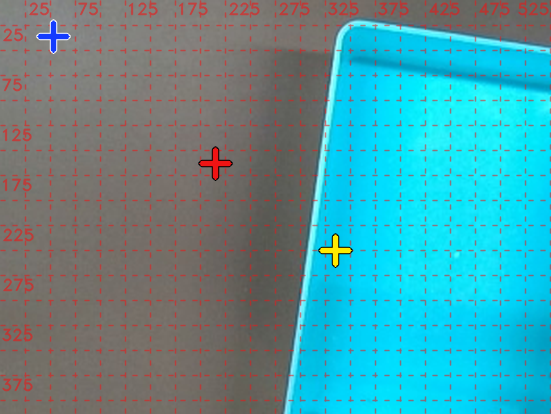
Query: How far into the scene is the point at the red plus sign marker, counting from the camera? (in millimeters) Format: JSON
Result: {"result_mm": 561}
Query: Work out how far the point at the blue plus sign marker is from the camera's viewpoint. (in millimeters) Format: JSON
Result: {"result_mm": 560}
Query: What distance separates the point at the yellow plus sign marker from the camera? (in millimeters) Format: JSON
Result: {"result_mm": 559}
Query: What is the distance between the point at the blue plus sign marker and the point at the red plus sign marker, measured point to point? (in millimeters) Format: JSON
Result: {"result_mm": 164}
